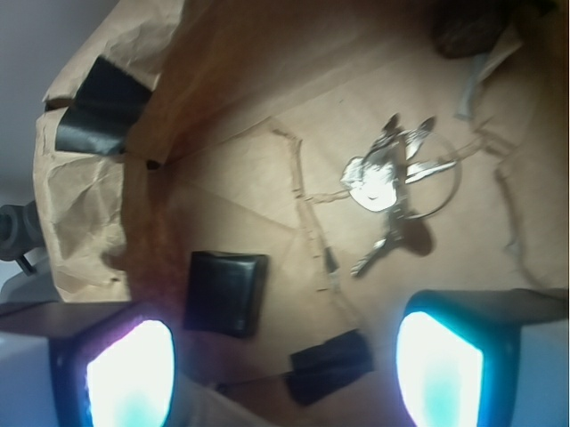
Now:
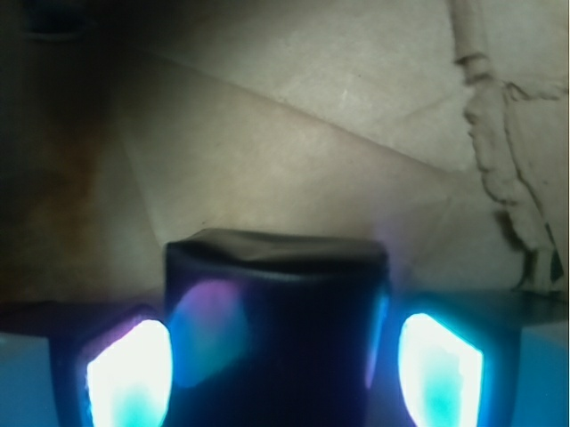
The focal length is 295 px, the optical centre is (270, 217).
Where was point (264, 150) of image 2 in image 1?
[228, 221]
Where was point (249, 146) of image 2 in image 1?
[223, 219]
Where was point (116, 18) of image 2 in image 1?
[171, 166]
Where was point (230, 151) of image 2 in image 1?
[216, 221]
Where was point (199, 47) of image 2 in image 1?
[205, 182]
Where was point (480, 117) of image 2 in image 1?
[301, 209]
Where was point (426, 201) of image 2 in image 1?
[284, 239]
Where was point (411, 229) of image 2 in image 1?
[280, 249]
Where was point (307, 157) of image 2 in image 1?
[244, 223]
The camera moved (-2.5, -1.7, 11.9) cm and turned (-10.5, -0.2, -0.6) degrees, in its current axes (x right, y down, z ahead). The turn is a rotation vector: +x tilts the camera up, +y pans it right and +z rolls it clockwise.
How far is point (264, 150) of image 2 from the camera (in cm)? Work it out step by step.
Same point in image 1: (228, 221)
Lens distortion: small
Without the rotation = (228, 221) rotated by (10.5, 0.2, 0.6) degrees = (229, 166)
Shift in x = 229 − 264 = -35 px
Pixels from centre = 229 − 270 = -41 px
Depth = (focal length × move right − pixels from centre × move ahead) / shift = (295 × (-2.5) − (-41) × 11.9) / (-35) = (-737.5 − (-487.9)) / (-35) = -249.6 / (-35) = 7.1 cm
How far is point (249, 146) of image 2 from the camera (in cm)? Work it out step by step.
Same point in image 1: (223, 219)
Lens distortion: small
Without the rotation = (223, 219) rotated by (10.5, 0.2, 0.6) degrees = (224, 164)
Shift in x = 224 − 249 = -25 px
Pixels from centre = 224 − 270 = -46 px
Depth = (focal length × move right − pixels from centre × move ahead) / shift = (295 × (-2.5) − (-46) × 11.9) / (-25) = (-737.5 − (-547.4)) / (-25) = -190.1 / (-25) = 7.6 cm
